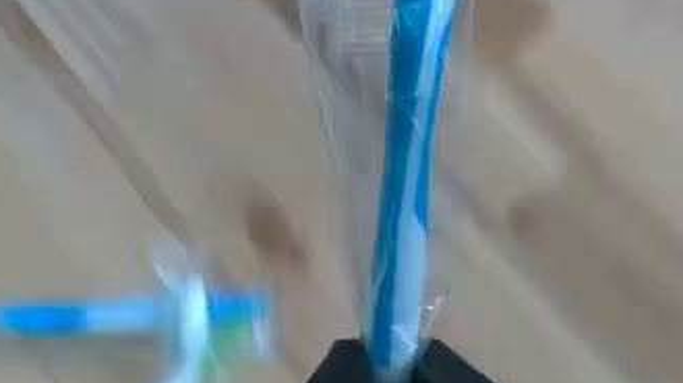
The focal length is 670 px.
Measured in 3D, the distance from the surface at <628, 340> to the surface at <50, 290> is 24.1 cm.
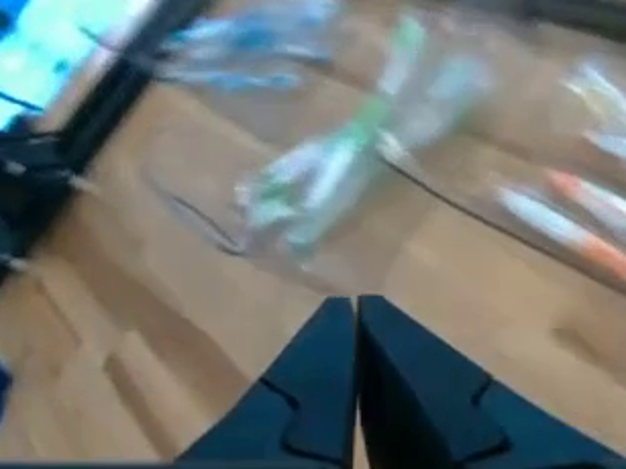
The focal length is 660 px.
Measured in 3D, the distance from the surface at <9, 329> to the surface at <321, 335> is 65.8 cm.
